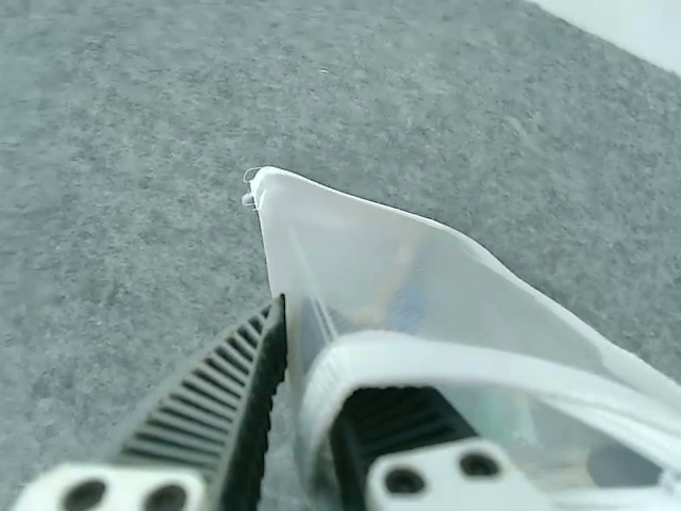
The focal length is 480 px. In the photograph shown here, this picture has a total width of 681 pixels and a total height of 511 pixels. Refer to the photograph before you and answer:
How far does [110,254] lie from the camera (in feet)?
0.865

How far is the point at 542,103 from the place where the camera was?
349 millimetres

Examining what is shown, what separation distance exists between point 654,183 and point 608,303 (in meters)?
0.102

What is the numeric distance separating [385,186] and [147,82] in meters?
0.162

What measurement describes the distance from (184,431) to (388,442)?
3.6 cm

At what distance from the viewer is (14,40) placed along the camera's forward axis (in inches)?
11.45

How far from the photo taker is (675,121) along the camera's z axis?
35.9cm

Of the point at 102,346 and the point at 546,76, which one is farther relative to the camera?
the point at 546,76

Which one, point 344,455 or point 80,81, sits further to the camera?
point 80,81

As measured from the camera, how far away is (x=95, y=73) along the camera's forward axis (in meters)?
0.293

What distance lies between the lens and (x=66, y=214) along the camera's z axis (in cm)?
26.6

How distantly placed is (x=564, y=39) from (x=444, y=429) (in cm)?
37.6

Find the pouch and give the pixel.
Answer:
[426,289]

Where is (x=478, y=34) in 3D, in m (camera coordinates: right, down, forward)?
(0.102, -0.166, 0.356)

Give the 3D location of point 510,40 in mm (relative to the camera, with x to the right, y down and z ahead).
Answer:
(126, -163, 358)

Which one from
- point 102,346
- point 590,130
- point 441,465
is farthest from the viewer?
point 590,130

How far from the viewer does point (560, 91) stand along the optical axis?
355mm

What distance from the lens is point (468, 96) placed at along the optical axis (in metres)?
0.340
